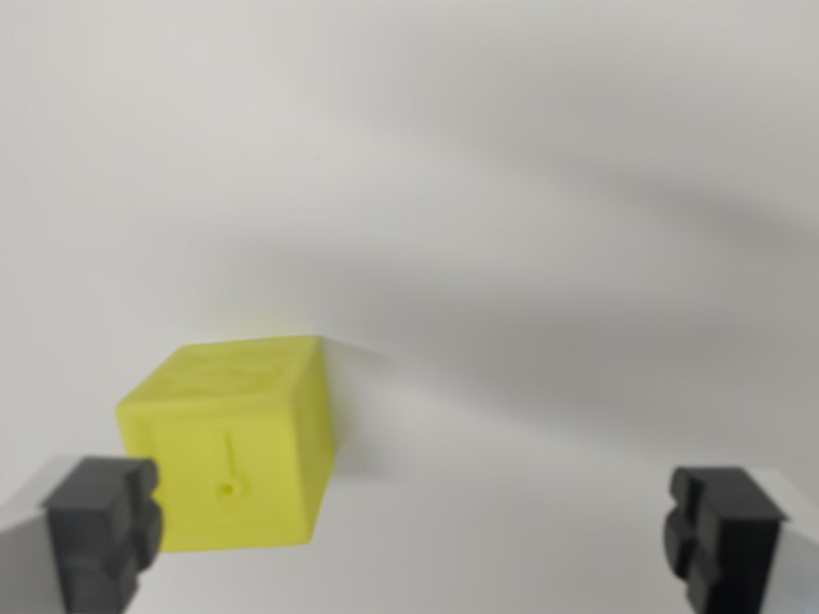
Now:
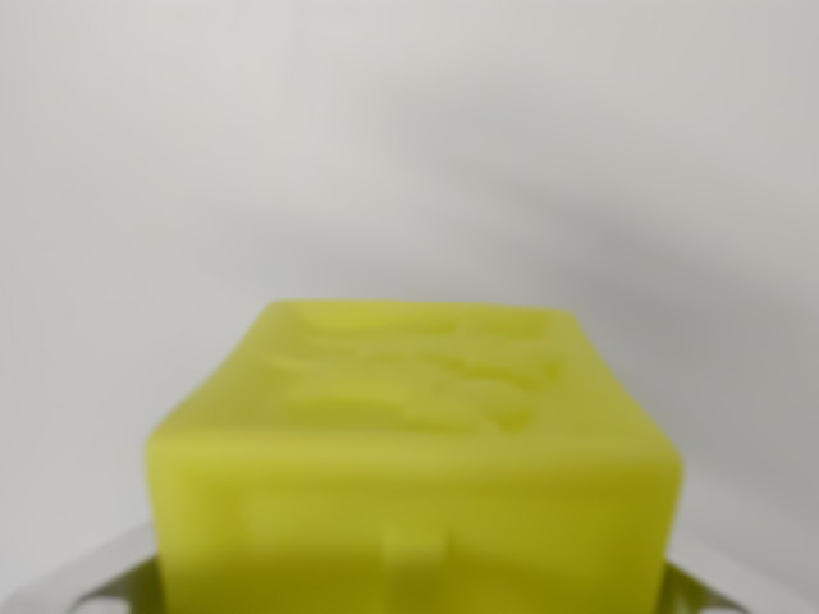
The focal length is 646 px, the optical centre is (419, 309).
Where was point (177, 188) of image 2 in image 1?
out of view
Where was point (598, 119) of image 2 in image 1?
[482, 234]
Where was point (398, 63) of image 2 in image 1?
[180, 192]
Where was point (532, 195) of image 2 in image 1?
[408, 345]
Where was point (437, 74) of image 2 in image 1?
[239, 201]
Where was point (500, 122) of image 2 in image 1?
[344, 254]
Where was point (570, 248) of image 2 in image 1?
[474, 408]
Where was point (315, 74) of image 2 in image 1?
[65, 222]
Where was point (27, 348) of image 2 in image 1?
out of view
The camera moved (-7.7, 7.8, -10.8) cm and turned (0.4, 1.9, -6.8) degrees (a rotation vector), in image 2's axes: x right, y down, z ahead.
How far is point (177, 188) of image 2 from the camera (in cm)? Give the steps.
Same point in image 1: out of view, so can't triangulate
Depth by eye ≈ 35.6 cm
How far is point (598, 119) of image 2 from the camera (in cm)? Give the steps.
Same point in image 1: (482, 234)
Lens distortion: small
Corrected for the turn = (482, 234) rotated by (-0.4, -1.9, 6.8) degrees = (469, 245)
Shift in x = 469 - 598 = -129 px
Pixels from centre = 469 - 419 = 50 px
Depth = (focal length × move right - pixels from centre × move ahead) / shift = (646 × (-7.7) - 50 × (-10.8)) / (-129) = (-4974.2 - (-540)) / (-129) = -4434.2 / (-129) = 34.4 cm
